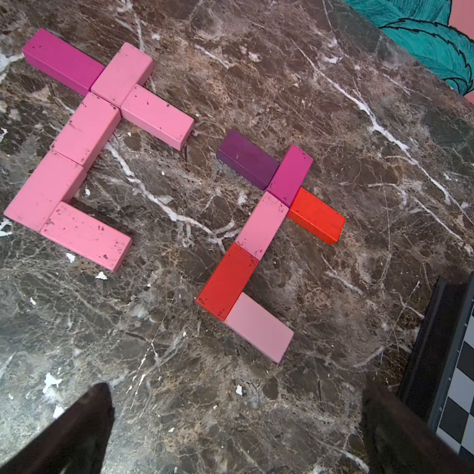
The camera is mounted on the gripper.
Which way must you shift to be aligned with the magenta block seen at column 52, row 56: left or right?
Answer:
left
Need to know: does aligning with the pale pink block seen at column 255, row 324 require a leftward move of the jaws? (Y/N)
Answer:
N
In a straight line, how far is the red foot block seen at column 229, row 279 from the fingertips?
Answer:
14.5 cm
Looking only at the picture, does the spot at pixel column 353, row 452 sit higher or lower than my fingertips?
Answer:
lower
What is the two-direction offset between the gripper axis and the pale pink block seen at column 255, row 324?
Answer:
right: 1.6 cm and down: 7.8 cm
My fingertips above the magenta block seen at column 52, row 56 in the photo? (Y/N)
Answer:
N
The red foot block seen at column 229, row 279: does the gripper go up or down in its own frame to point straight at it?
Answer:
down
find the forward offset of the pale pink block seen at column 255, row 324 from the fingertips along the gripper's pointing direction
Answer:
11.9 cm
